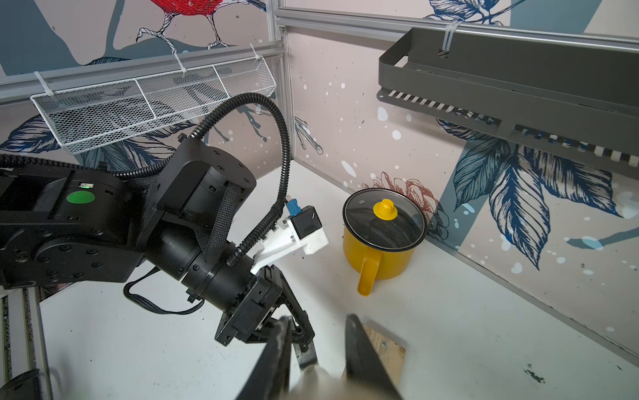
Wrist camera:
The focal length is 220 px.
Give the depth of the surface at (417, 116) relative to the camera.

52.1cm.

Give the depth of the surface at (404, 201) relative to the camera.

51.1cm.

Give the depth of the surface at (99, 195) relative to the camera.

18.3cm.

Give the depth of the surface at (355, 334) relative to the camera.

8.1cm.

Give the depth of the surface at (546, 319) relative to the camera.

45.1cm.

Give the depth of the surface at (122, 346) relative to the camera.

41.3cm.

